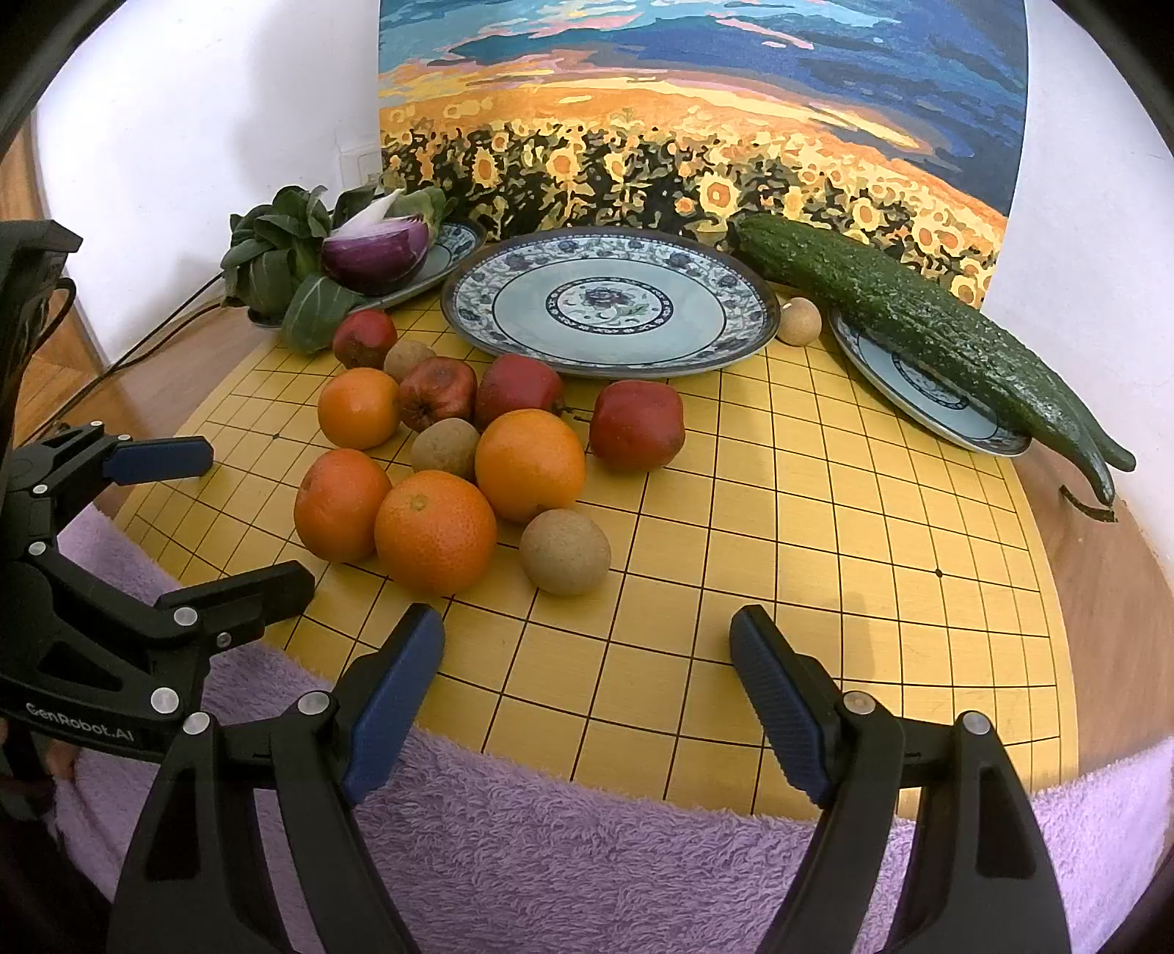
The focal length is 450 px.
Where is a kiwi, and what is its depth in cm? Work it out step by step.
Position in the image: (564, 544)
Edge pixels: (520, 552), (610, 552)
Size in the image = 610 - 520 = 90 px
Physical size ~ 2.4 cm
Distance = focal length * physical size / size in the image = 450 * 2.4 / 90 = 12.0 cm
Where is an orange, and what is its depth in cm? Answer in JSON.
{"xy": [532, 465], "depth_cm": 12.6}
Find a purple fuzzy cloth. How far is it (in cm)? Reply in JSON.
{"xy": [495, 856], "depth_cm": 7.9}
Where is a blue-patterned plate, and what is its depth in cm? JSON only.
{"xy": [596, 303], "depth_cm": 22.6}
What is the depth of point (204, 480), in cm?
15.4
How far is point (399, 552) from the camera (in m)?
0.108
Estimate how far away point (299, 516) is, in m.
0.115
